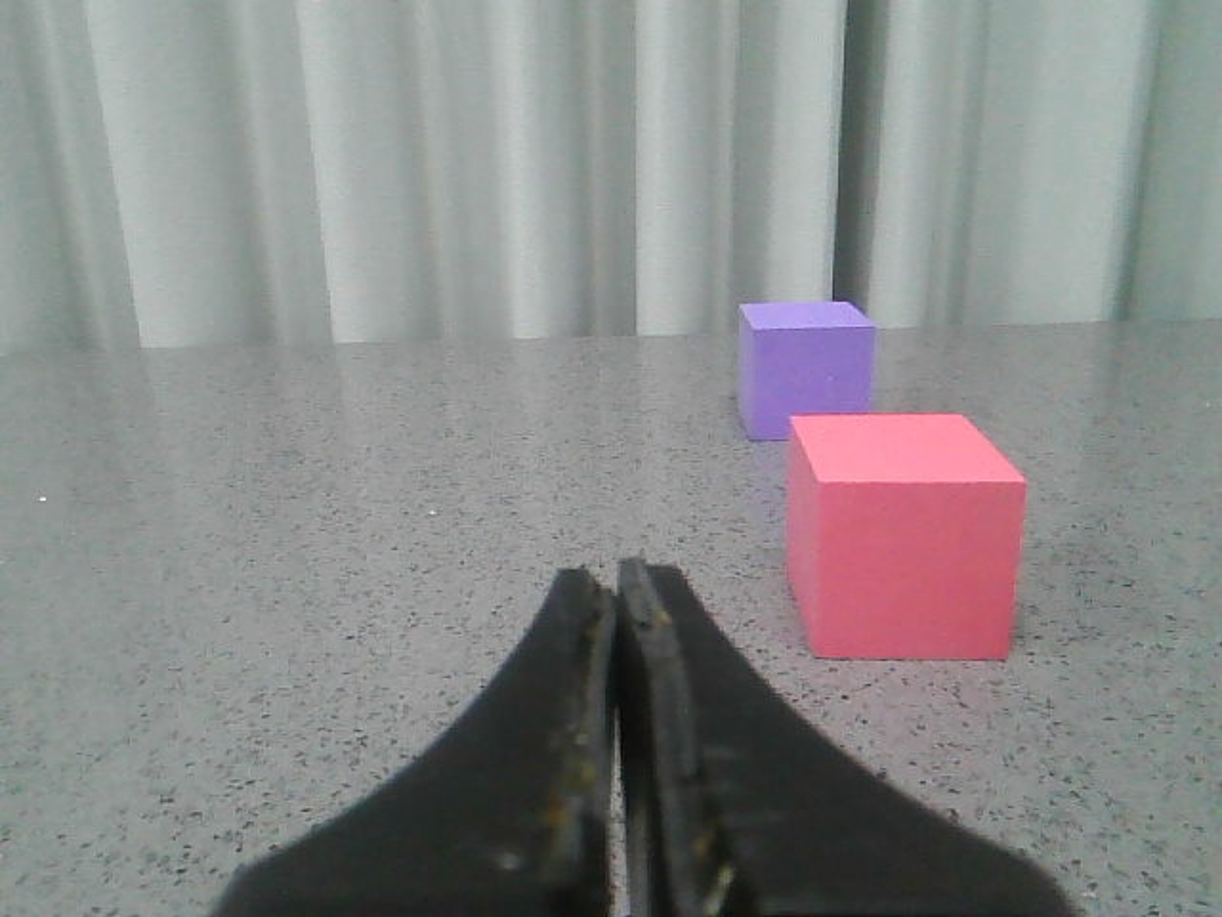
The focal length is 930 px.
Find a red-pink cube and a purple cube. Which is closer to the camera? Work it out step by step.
Red-pink cube: pixel (905, 501), depth: about 27.8 cm
Purple cube: pixel (804, 352), depth: about 46.9 cm
Depths: 27.8 < 46.9
Closer: red-pink cube
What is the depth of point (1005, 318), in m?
0.728
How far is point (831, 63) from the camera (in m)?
0.650
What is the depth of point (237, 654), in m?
0.309
